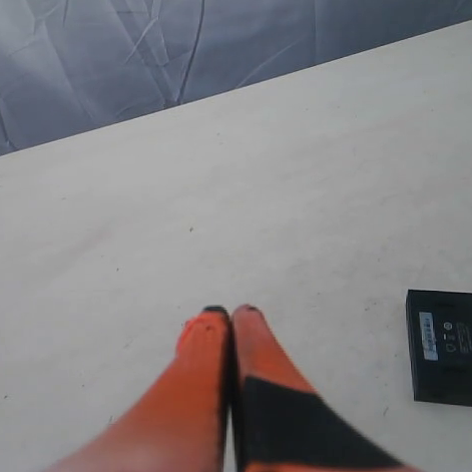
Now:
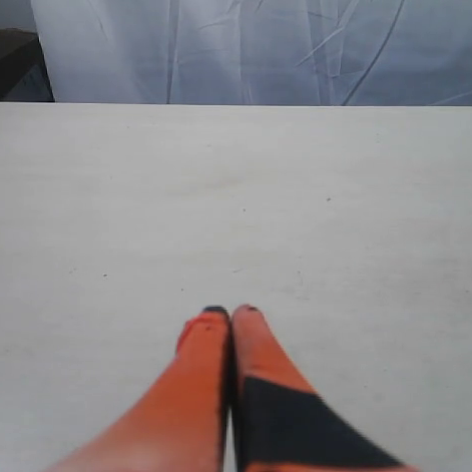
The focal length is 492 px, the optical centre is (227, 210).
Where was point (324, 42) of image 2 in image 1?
[143, 35]
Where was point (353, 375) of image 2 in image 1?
hidden
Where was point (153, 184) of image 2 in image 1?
[21, 267]
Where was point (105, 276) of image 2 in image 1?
[6, 396]
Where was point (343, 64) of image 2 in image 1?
[169, 51]
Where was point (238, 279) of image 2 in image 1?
[130, 352]
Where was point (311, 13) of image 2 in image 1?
[120, 12]
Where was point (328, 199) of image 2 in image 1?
[190, 229]
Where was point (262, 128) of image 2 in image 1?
[110, 158]
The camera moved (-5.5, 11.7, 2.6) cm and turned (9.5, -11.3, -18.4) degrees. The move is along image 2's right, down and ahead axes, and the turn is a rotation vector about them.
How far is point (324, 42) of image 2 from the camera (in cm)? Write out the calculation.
Match in image 1: (143, 35)
Lens distortion: small
With the camera's turn undone = (143, 35) rotated by (-9.5, 11.3, 18.4) degrees = (285, 121)
Shift in y = 121 - 42 = 79 px
Pixels from centre = 121 - 210 = -89 px
Depth = (focal length · move down - pixels from centre · move ahead) / shift = (492 · 11.7 - (-89) · 2.6) / 79 = (5756.4 - (-231.4)) / 79 = 5987.8 / 79 = 75.8 cm
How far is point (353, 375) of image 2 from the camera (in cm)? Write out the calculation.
Match in image 1: hidden, so can't triangulate
Depth by eye ≈ 31.4 cm
